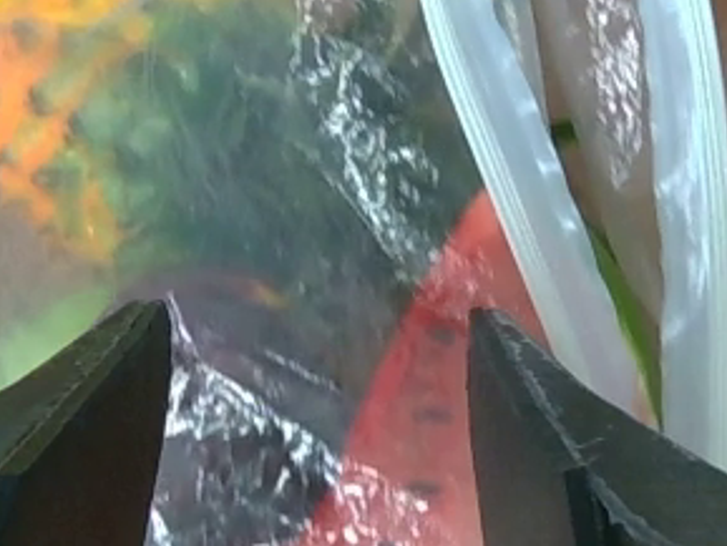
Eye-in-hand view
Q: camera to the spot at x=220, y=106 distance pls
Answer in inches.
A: 8.3 in
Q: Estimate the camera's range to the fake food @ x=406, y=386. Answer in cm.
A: 18.9 cm
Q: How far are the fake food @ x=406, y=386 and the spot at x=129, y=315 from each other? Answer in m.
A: 0.069 m
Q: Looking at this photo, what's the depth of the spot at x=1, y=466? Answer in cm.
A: 8.6 cm
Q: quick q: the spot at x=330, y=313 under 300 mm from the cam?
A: yes
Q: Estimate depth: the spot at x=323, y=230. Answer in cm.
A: 19.9 cm
